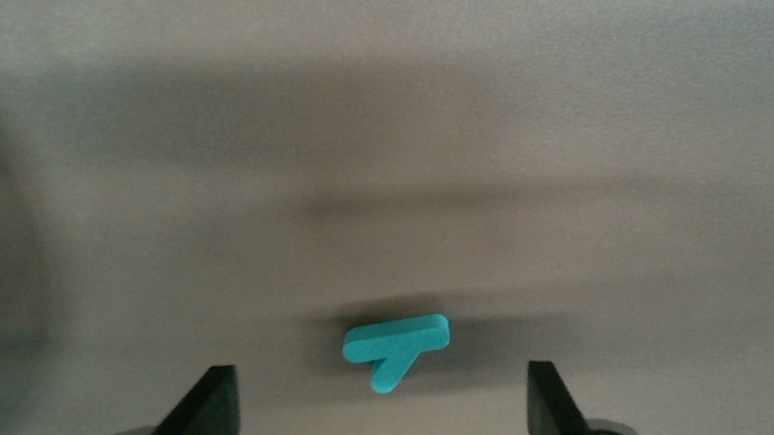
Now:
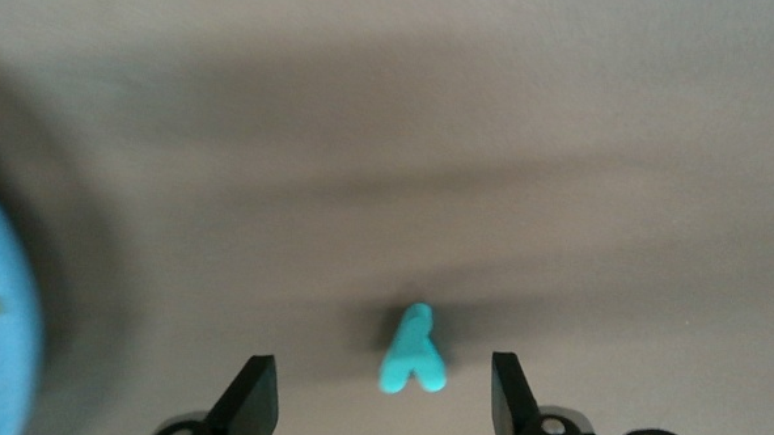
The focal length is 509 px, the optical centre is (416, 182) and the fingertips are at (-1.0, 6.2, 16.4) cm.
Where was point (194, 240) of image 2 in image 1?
[145, 255]
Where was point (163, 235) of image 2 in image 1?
[109, 249]
